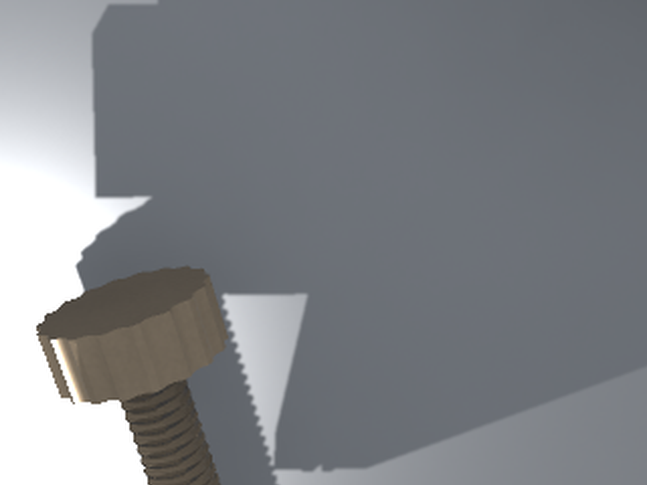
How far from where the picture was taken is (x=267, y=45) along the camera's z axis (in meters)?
0.122

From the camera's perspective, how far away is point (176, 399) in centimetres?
11.8

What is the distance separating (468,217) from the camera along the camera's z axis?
132 mm

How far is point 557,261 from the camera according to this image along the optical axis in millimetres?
135

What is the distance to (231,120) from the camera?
0.124m

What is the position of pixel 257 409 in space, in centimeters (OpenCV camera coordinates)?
(-1.0, 2.6, 13.5)

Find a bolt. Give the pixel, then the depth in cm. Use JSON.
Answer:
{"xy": [146, 354], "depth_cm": 10.6}

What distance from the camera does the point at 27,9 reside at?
11.7 centimetres

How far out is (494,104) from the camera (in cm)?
12.8

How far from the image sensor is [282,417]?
5.35 inches
